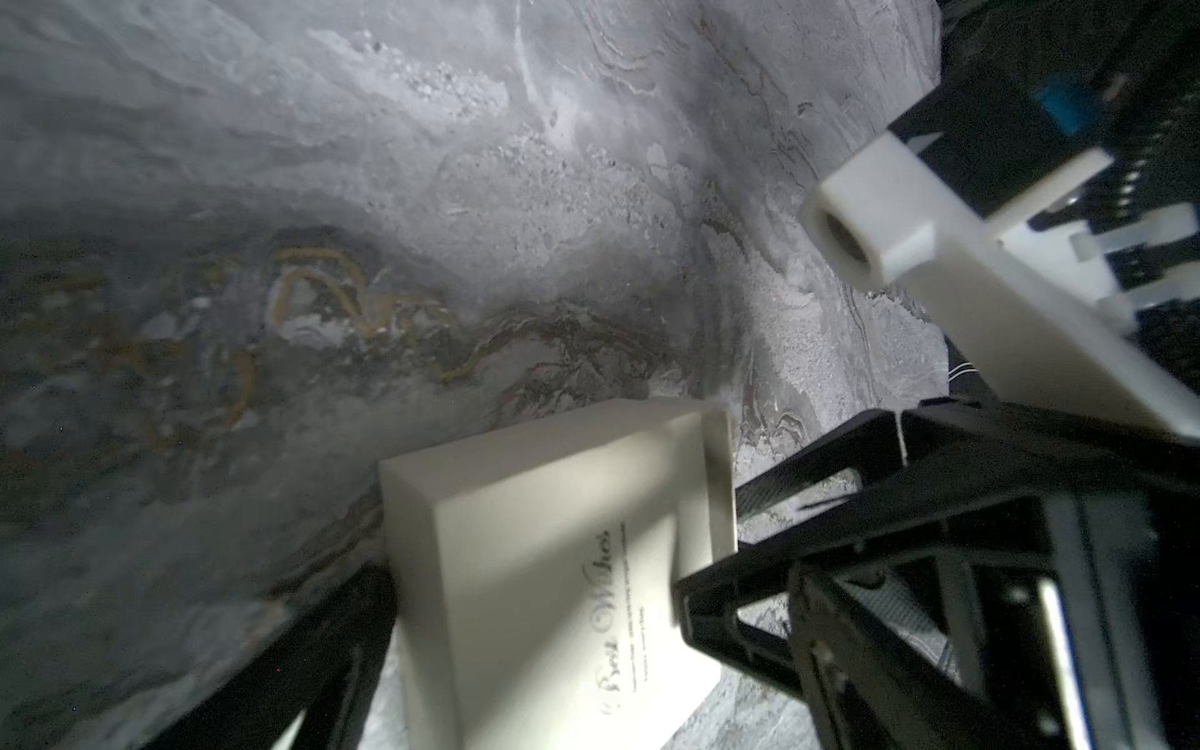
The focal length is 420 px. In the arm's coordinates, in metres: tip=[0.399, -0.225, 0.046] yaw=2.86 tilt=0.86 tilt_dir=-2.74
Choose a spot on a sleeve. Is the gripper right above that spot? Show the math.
Sleeve: pixel (539, 551)
Spot straight below the gripper: (586, 589)
Error right in the picture ≈ -0.013 m
Error up in the picture ≈ 0.012 m
Picture right, in the arm's axes = (cos(yaw), sin(yaw)) = (cos(2.86), sin(2.86)) = (-0.961, 0.278)
Picture up, in the arm's axes = (-sin(yaw), cos(yaw)) = (-0.278, -0.961)
Move = error right · picture right + error up · picture up = -0.013 · (-0.961, 0.278) + 0.012 · (-0.278, -0.961) = (0.009, -0.015) m
New position = tip + move = (0.399, -0.225) + (0.009, -0.015) = (0.408, -0.240) m
Length of the move = √(0.009² + (-0.015)²) = 0.017 m
Lined up (within 0.02 m)? 0.017 < 0.02, so yes
